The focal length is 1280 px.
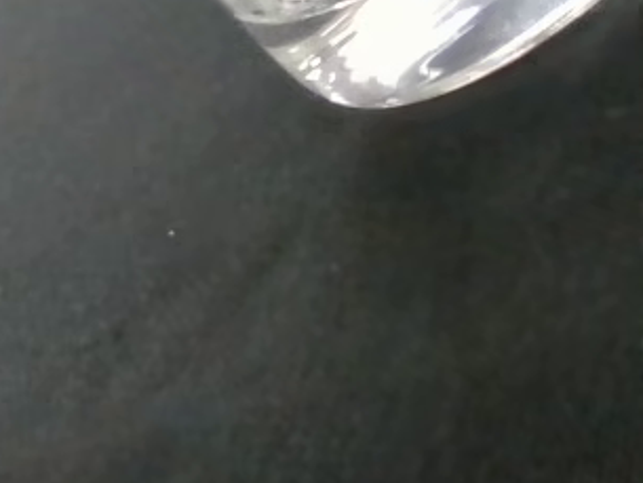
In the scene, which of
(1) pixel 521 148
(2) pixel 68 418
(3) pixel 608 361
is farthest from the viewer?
(2) pixel 68 418

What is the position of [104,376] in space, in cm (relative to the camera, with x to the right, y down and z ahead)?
(-2.6, 1.7, 15.6)

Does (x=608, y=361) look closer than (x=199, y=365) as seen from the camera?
Yes

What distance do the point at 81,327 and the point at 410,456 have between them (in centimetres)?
7.2

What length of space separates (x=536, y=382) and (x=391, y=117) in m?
0.05

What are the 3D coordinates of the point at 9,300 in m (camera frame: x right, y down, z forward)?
(-0.047, 0.009, 0.192)

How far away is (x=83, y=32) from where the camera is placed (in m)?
0.26

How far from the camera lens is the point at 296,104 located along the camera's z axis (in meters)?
0.17

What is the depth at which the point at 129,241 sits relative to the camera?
0.18 meters

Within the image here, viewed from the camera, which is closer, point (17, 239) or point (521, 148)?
point (521, 148)

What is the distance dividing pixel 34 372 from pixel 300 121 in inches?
1.92

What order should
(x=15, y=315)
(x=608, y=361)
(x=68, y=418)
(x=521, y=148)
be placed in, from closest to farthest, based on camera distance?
(x=608, y=361) → (x=521, y=148) → (x=68, y=418) → (x=15, y=315)

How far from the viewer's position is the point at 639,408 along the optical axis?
97 mm

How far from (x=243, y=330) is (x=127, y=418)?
1.7cm

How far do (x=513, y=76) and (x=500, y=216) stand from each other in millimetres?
22

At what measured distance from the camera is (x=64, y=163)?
218 millimetres

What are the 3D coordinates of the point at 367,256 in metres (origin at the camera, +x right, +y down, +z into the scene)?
(0.005, 0.002, 0.134)

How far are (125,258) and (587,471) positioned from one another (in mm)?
92

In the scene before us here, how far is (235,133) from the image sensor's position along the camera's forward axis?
0.18 metres

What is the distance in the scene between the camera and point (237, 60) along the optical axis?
0.642ft

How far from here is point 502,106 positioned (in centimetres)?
13.6

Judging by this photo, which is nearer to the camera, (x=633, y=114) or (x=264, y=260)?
(x=633, y=114)

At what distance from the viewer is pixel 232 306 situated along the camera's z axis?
146 mm
